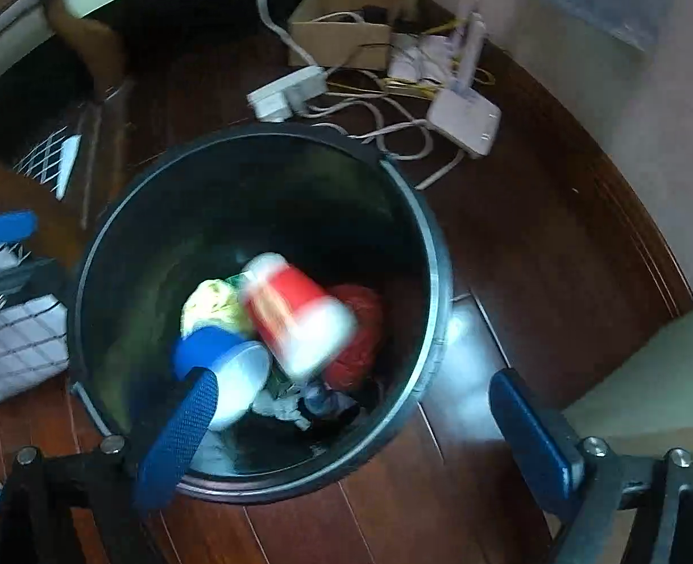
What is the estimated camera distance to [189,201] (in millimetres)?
259

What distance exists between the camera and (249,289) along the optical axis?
27.9 cm

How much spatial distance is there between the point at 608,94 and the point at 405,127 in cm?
36.2

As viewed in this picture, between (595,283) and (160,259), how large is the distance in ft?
1.85

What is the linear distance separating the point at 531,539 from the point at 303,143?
1.662ft

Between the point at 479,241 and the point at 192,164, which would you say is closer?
the point at 192,164

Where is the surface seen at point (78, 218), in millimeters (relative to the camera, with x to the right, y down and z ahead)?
(-395, -90, 396)

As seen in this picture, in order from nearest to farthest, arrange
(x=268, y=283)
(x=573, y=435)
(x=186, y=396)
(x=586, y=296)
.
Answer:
1. (x=573, y=435)
2. (x=186, y=396)
3. (x=268, y=283)
4. (x=586, y=296)

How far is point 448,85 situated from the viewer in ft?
1.73

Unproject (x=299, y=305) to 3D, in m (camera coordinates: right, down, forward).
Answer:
(-0.036, 0.018, 0.267)

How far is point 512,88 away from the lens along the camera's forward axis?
576 millimetres

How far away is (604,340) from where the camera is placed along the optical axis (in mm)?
402

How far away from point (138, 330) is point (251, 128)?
0.599ft

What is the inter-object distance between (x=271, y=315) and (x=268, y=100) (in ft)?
1.40

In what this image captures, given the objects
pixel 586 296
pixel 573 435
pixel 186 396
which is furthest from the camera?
pixel 586 296

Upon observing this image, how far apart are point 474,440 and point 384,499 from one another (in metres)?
0.13

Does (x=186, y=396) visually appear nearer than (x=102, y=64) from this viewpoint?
Yes

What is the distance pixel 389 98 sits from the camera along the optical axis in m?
0.58

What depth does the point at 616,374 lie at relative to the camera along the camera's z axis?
36.2 cm

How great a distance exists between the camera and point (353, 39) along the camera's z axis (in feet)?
1.82

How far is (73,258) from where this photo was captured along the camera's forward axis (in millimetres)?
298

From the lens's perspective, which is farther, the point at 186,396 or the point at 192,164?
the point at 192,164

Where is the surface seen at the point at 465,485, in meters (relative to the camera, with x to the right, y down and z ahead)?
(0.139, 0.241, 0.346)
